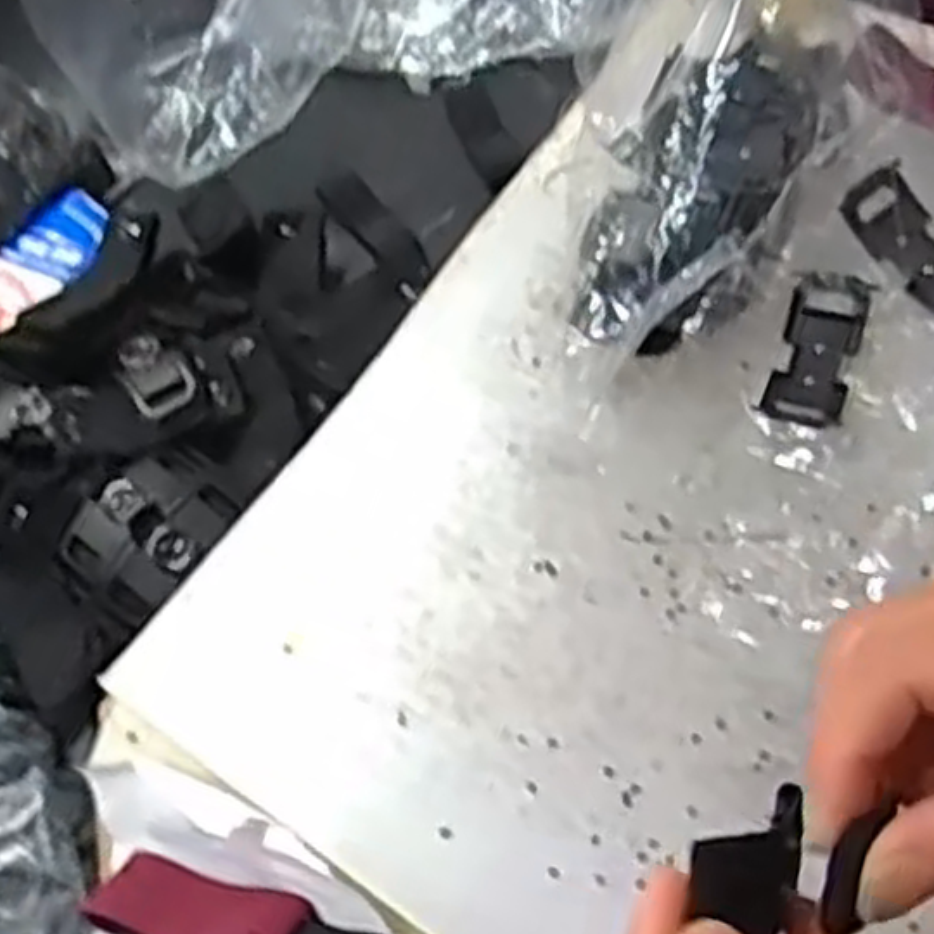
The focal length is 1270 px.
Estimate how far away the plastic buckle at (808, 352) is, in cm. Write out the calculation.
Endpoints: (840, 276), (792, 427)
Real size ≈ 5.1 cm
Size in the image = √((840 - 792)² + (427 - 276)²) = 158 px
Distance from the camera = focal length · real size / size in the image = 1270 · 5.1 / 158 = 41.0 cm
